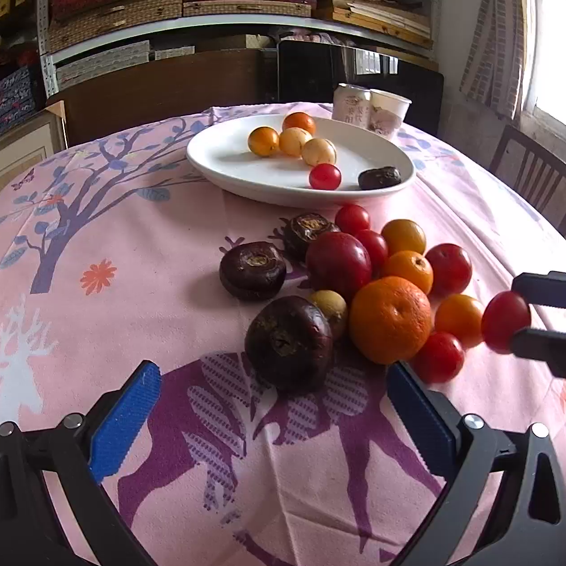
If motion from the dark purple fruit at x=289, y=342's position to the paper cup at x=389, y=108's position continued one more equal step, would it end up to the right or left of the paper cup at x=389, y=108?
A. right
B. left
A. right
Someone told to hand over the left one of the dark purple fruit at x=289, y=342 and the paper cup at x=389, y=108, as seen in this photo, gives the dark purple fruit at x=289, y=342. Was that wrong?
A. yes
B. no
B. no
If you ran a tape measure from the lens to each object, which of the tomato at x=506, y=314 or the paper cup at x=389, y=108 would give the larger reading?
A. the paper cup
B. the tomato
A. the paper cup
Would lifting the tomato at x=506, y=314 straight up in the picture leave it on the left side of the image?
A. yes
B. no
B. no
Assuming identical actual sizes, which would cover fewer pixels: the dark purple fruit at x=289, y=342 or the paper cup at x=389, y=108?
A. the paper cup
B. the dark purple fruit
A. the paper cup
